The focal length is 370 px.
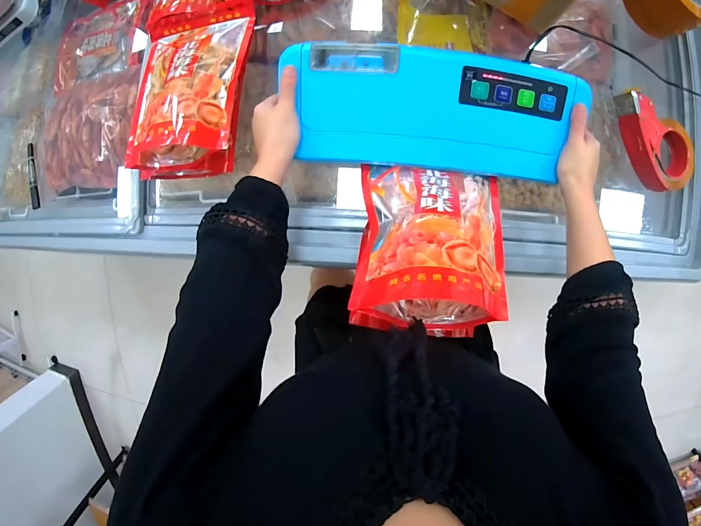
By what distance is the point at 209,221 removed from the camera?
0.349 metres

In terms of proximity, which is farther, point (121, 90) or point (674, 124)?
point (121, 90)

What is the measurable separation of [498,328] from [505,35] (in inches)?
69.92

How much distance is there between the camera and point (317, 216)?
0.505m

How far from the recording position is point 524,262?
0.464 m

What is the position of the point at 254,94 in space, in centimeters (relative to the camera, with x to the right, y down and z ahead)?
(-17.9, -29.7, 58.6)

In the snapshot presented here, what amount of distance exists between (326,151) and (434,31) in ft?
1.308

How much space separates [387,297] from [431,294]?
0.135 ft

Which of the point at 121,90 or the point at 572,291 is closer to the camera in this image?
the point at 572,291

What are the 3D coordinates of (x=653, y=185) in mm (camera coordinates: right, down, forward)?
(460, -124, 410)

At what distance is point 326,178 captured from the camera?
2.012ft

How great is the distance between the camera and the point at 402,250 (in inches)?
13.89

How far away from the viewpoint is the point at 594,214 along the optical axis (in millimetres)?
349

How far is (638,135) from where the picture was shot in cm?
38.2

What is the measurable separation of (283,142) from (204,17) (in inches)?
10.69

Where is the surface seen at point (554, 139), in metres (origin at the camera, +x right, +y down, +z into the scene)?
(0.239, -0.151, 0.370)

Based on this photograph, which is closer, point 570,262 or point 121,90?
point 570,262

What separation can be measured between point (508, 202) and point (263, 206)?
452 mm

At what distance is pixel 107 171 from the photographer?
634 mm

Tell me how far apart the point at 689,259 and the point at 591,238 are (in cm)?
33.9

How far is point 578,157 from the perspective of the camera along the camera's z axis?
0.353m
